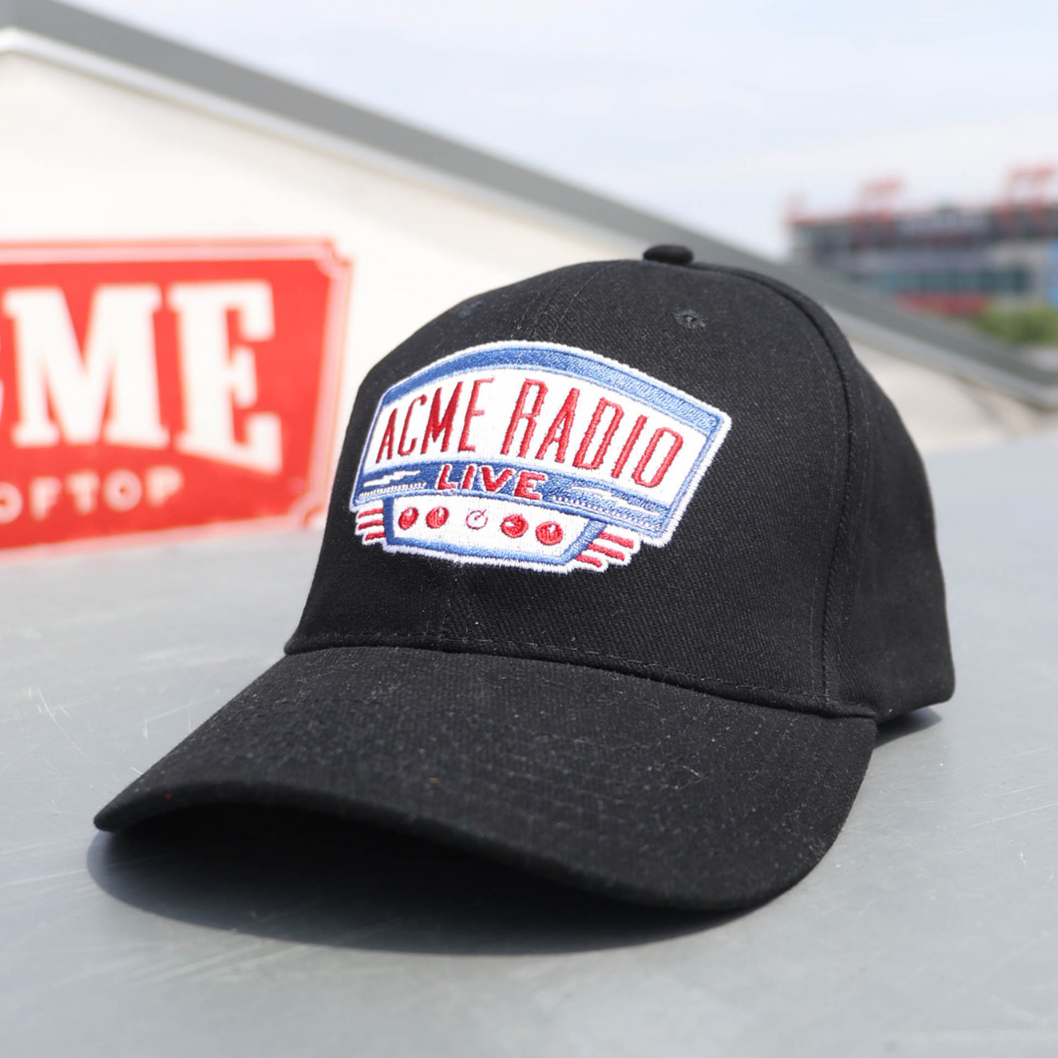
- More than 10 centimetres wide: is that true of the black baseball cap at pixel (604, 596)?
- Yes
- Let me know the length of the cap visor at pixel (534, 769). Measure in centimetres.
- Around 17.9 centimetres
